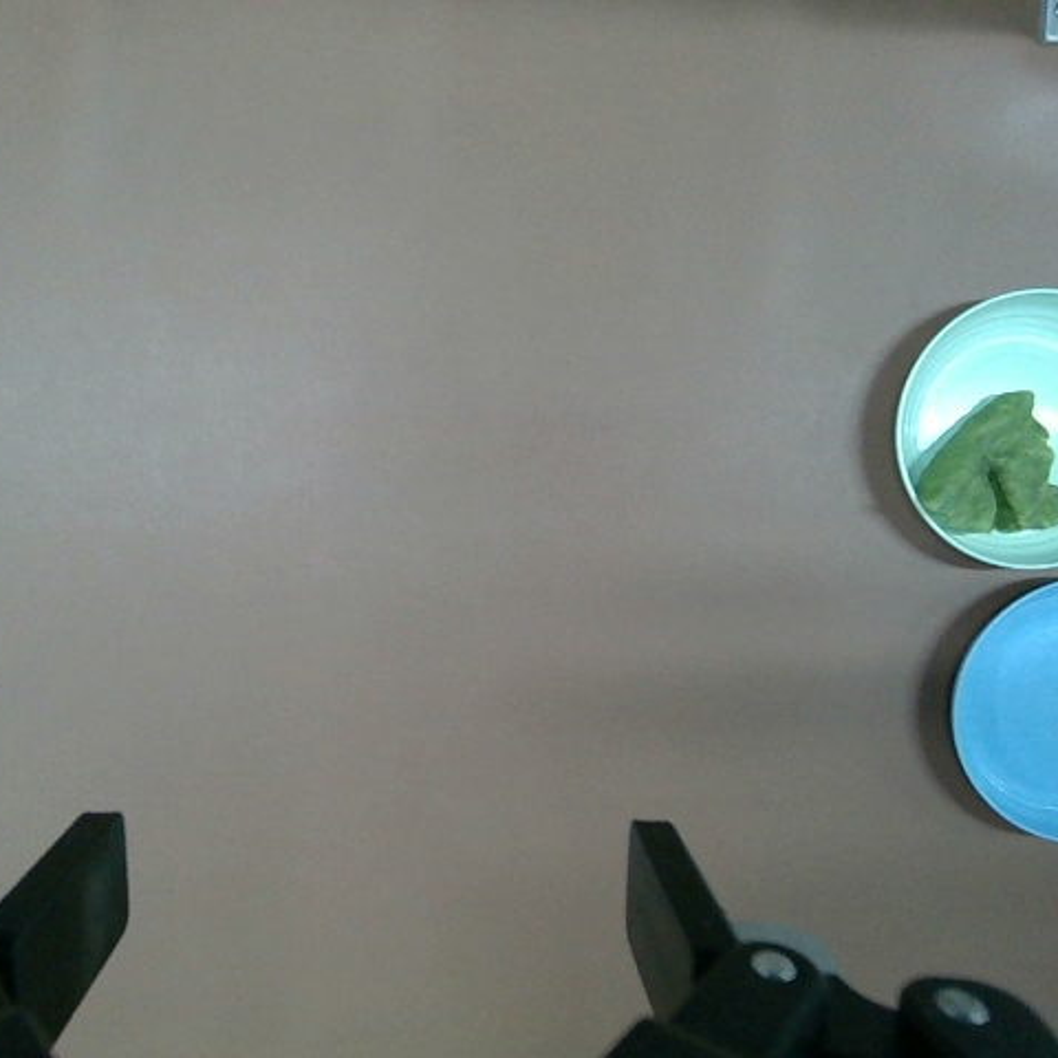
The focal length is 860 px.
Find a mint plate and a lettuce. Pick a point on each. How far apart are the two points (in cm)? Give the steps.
Mint plate: at (1045, 347), depth ≈ 61.7 cm
Lettuce: at (999, 466), depth ≈ 60.7 cm
Difference in the image plane ≈ 9.6 cm
Depth difference = 61.7 - 60.7 = 1.0 cm
Distance = √(difference in the image plane² + depth difference²) = √(9.6² + 1.0²) = 9.7 cm
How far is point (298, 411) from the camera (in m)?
0.63
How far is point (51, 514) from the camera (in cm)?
64.1
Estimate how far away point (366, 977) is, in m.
0.66
